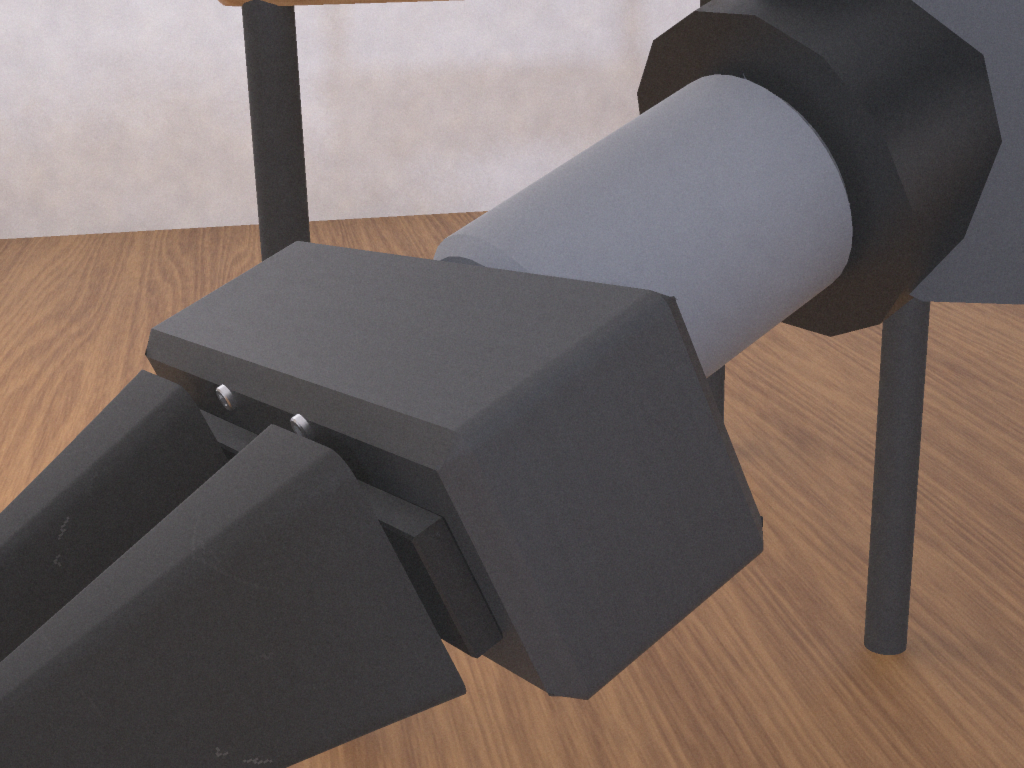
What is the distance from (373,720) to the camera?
0.216 m

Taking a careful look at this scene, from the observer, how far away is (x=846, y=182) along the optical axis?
28.0 centimetres

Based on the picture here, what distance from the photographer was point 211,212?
240.6 centimetres

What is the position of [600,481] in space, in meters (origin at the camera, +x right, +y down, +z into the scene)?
(0.013, 0.014, 0.203)

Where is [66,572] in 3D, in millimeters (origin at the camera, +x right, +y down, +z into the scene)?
(-79, 33, 248)

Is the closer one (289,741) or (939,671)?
(289,741)

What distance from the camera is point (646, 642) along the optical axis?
0.212 metres

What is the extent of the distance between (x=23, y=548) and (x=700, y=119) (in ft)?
0.490

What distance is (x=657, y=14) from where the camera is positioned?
2.447 metres

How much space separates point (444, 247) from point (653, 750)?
0.620 metres

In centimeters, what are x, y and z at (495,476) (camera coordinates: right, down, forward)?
(-0.2, 1.3, 19.3)

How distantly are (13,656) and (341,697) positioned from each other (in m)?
0.049

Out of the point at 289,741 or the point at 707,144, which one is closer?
the point at 289,741

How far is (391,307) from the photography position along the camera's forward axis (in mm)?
246

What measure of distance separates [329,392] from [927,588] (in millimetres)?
881

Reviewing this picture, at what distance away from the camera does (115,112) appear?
2.328 metres

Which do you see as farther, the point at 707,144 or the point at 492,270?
the point at 707,144

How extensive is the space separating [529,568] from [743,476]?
4.4cm

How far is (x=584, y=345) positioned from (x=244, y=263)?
198.2 cm

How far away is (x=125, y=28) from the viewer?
7.521 ft

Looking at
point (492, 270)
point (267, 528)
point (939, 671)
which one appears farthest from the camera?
point (939, 671)

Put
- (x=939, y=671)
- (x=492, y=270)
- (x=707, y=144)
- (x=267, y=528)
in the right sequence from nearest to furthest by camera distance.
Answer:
1. (x=267, y=528)
2. (x=492, y=270)
3. (x=707, y=144)
4. (x=939, y=671)

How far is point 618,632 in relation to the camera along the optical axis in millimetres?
208
